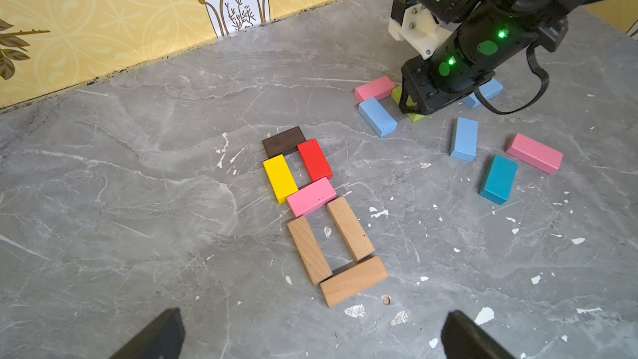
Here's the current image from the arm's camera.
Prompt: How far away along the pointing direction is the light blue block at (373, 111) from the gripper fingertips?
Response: 341 mm

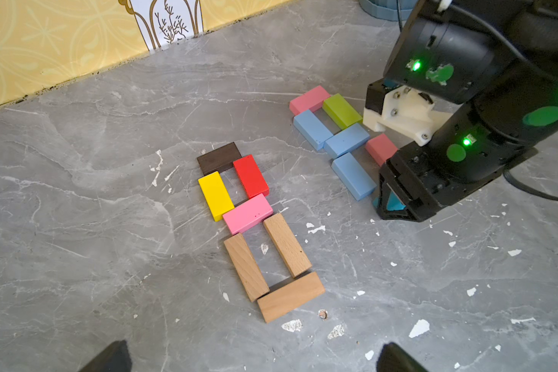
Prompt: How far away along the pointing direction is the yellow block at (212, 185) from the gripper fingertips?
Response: 261 mm

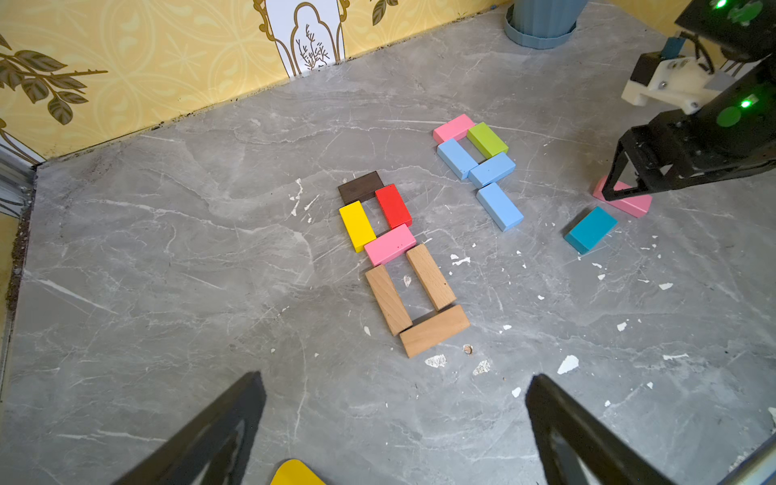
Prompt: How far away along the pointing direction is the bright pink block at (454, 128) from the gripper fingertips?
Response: 378 mm

